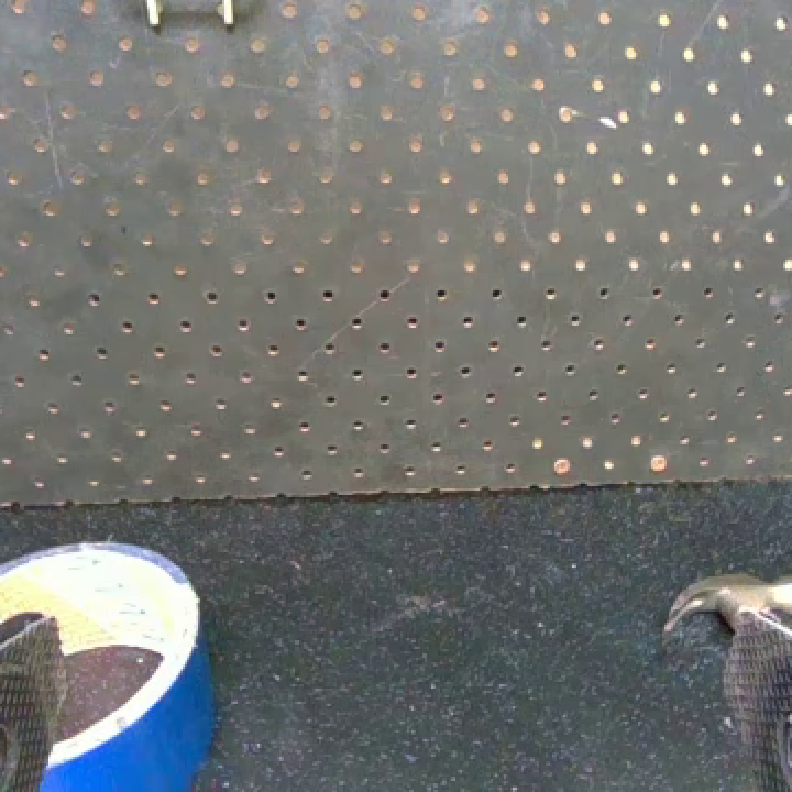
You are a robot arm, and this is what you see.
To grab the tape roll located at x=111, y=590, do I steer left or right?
Pretty sure it's left.

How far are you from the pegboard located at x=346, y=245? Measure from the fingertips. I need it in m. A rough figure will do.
That's about 0.25 m.

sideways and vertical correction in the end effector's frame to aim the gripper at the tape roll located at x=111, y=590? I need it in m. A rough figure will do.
It's 0.11 m left and 0.11 m down in the gripper's frame.

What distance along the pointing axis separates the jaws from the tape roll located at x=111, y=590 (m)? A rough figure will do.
0.13 m along the approach axis.

